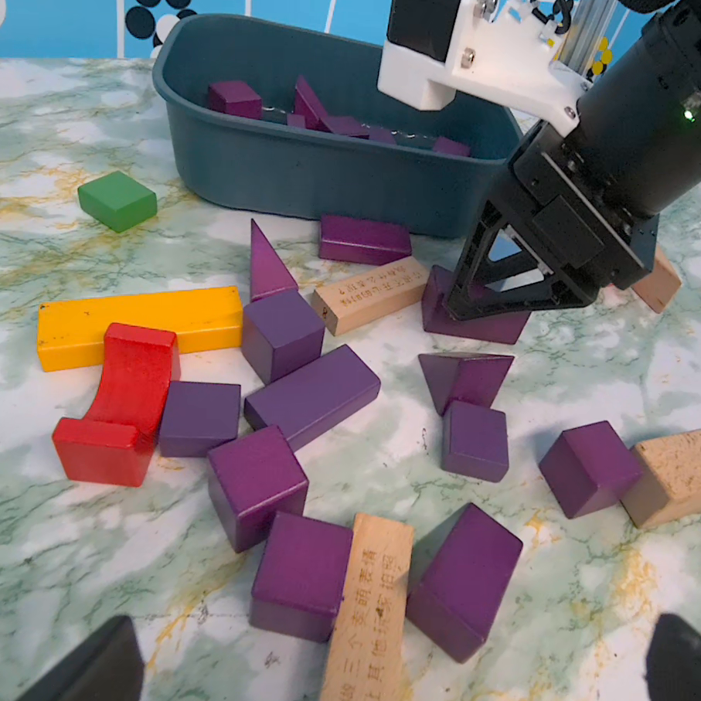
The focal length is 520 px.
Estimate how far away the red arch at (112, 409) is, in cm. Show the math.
Real size ≈ 6.3 cm
Edge pixels: (91, 481), (138, 326)
Size in pixels = √((138 - 91)² + (481 - 326)²) = 162 px
Distance from the camera = focal length · real size / size in pixels = 520 · 6.3 / 162 = 20.2 cm
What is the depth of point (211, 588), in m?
0.193
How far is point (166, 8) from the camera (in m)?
0.464
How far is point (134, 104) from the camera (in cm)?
40.8
